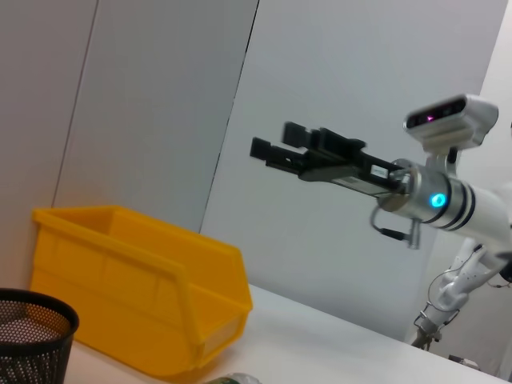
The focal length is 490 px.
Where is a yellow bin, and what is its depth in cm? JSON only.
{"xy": [157, 291], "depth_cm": 45.7}
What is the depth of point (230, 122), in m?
0.891
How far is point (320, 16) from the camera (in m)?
0.836
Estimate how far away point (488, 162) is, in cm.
238.6
